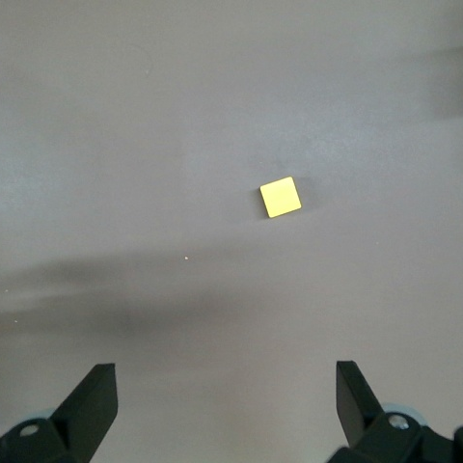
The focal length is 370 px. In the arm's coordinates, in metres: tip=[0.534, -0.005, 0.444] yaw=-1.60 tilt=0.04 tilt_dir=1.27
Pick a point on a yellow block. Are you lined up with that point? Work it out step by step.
Yellow block: at (280, 195)
Where the gripper would land: (253, 241)
Gap right in the picture: about 0.041 m
Gap up in the picture: about 0.074 m
Picture right, in the arm's axes = (cos(yaw), sin(yaw)) = (cos(-1.60), sin(-1.60)) = (-0.029, -1.000)
Picture up, in the arm's axes = (-sin(yaw), cos(yaw)) = (1.000, -0.029)
Move = gap right * picture right + gap up * picture up = 0.041 * (-0.029, -1.000) + 0.074 * (1.000, -0.029) = (0.073, -0.043) m
Goal = tip + move = (0.534, -0.005) + (0.073, -0.043) = (0.607, -0.048) m
Length of the move = sqrt(0.073^2 + (-0.043)^2) = 0.085 m
Lined up (within 0.02 m)? 0.085 >= 0.02, so no
